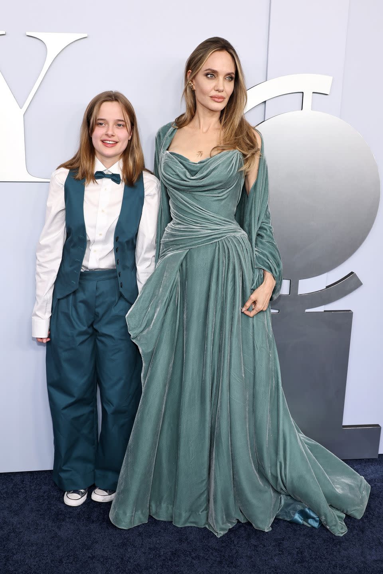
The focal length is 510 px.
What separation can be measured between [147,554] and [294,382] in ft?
3.00

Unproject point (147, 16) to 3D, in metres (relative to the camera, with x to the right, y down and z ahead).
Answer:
(-0.16, -1.00, 1.88)

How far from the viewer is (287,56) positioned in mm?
1954

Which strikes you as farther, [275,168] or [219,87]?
[275,168]

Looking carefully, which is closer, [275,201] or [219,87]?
[219,87]

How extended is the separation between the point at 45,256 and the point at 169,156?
0.59 metres

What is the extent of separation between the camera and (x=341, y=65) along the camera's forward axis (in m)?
1.98

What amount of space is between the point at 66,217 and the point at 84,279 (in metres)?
0.23

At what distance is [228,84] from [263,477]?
140 centimetres

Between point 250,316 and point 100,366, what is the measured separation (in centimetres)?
61

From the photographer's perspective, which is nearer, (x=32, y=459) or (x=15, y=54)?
(x=15, y=54)

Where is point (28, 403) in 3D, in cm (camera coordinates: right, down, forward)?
(-68, 49, 214)

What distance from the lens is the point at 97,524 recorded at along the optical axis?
6.10 ft

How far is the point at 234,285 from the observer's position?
1.76 meters

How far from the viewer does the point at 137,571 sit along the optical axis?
1.65m

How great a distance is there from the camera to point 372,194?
2076mm

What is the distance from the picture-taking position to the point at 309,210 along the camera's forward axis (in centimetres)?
206

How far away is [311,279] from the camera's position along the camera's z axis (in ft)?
7.06

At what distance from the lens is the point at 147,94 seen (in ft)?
6.35

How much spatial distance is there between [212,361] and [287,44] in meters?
1.23

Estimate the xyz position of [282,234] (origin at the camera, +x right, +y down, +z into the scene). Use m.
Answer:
(0.37, -0.21, 2.07)
